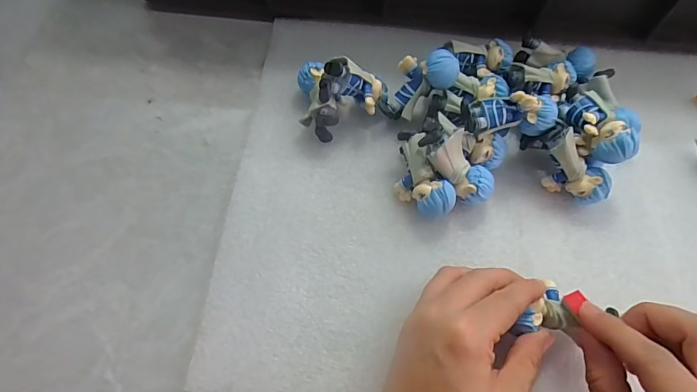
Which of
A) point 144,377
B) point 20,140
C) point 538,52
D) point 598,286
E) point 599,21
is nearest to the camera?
point 144,377

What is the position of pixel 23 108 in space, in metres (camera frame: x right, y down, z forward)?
(-0.251, -0.067, 0.317)

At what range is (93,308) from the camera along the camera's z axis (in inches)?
9.85

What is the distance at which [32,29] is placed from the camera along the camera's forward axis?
1.190ft

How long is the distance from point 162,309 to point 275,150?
0.432 feet

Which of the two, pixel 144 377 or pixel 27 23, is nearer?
pixel 144 377

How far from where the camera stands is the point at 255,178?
0.289m

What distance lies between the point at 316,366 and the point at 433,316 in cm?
8.0

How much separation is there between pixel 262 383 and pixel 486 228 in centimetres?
17.7

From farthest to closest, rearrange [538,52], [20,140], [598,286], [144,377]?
[538,52], [20,140], [598,286], [144,377]

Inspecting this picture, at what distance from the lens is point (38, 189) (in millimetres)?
287

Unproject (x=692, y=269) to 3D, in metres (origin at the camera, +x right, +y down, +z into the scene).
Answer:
(0.237, 0.051, 0.283)

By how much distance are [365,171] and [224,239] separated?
111mm

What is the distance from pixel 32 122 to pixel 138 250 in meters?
0.144

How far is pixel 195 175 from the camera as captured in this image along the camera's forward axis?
0.982 ft

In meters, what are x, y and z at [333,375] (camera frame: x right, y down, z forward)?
(-0.009, 0.104, 0.237)

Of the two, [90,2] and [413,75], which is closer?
[413,75]

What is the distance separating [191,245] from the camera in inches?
10.75

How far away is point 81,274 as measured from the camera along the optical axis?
259 millimetres

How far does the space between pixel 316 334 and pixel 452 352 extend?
0.089 metres

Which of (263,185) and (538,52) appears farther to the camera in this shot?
(538,52)

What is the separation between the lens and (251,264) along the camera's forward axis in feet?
0.849

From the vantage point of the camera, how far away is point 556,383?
0.242 m
